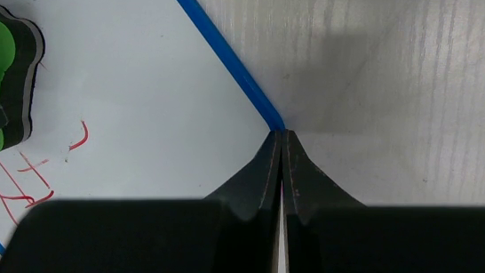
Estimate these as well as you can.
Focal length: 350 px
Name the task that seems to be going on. Picking up a blue stick-like object
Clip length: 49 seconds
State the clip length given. 49 seconds
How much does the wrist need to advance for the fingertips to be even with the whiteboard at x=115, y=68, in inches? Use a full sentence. The gripper's remaining advance to be level with the whiteboard at x=115, y=68 is 1.5 inches.
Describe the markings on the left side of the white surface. Thin red hand-drawn strokes
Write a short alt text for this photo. A dark gripper closes in on the end of a blue stick-like object on a white surface with red marks.
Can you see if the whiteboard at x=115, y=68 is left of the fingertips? yes
